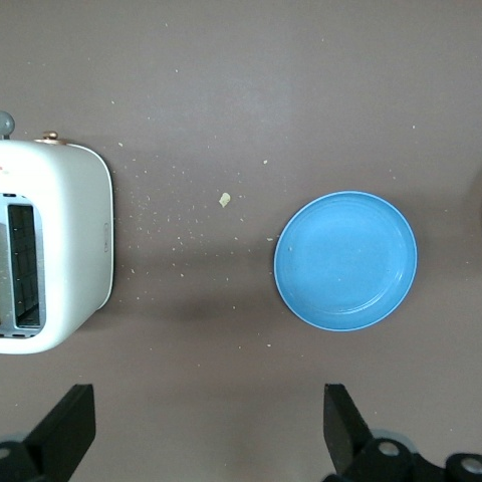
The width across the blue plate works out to 19.8cm.
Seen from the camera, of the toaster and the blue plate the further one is the blue plate.
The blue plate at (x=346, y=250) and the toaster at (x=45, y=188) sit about 38.9cm from each other.
